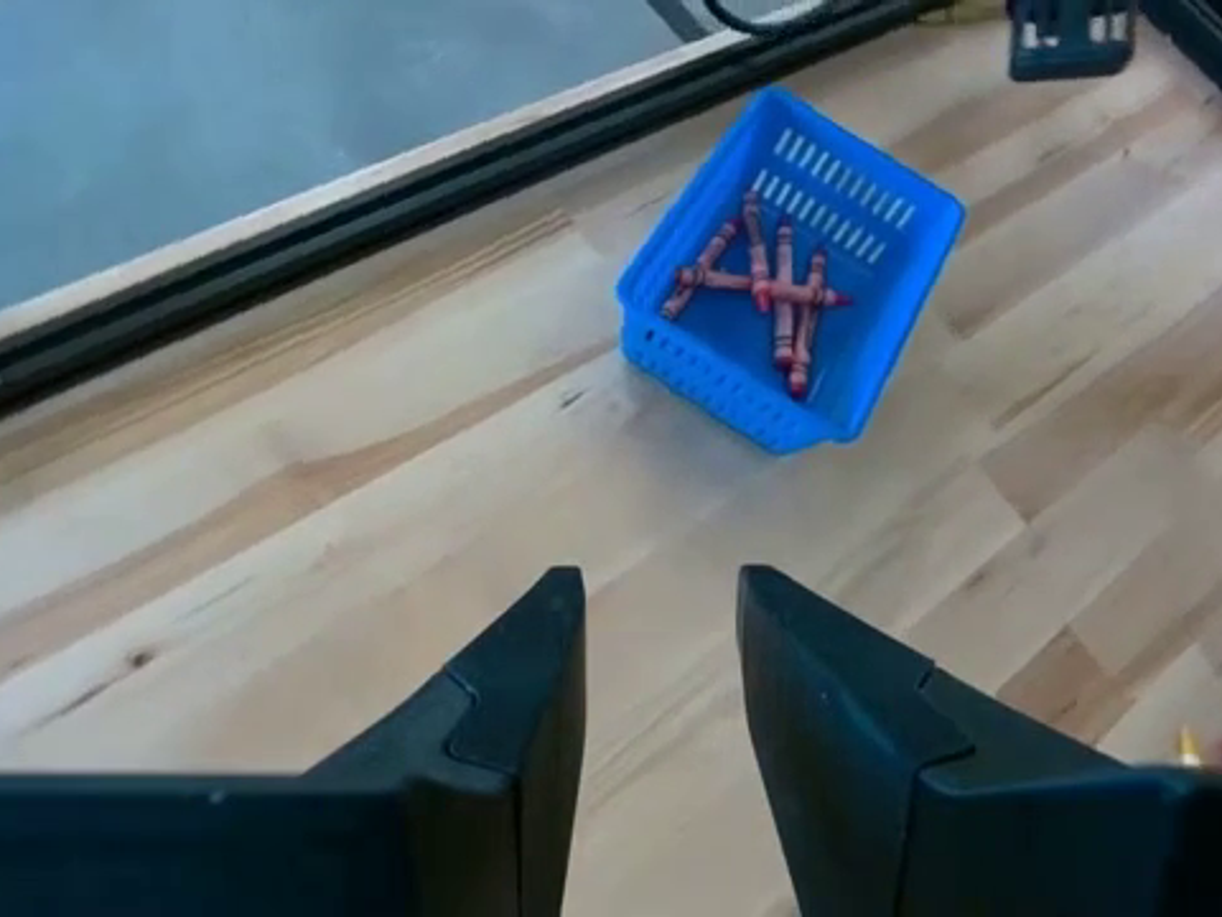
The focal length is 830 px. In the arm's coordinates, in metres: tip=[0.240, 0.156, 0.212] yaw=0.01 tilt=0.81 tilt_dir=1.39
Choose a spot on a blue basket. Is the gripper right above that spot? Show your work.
Blue basket: pixel (869, 212)
Spot straight below the gripper: (509, 768)
Error right in the picture ~ 0.164 m
Error up in the picture ~ 0.259 m
Picture right, in the arm's axes = (cos(yaw), sin(yaw)) = (cos(0.01), sin(0.01)) = (1.000, 0.010)
Picture up, in the arm's axes = (-sin(yaw), cos(yaw)) = (-0.010, 1.000)
Move = error right * picture right + error up * picture up = 0.164 * (1.000, 0.010) + 0.259 * (-0.010, 1.000) = (0.161, 0.261) m
Target = tip + move = (0.240, 0.156) + (0.161, 0.261) = (0.401, 0.417) m
Distance to move = sqrt(0.161**2 + 0.261**2) = 0.307 m
Lined up (within 0.02 m)? 0.307 >= 0.02, so no
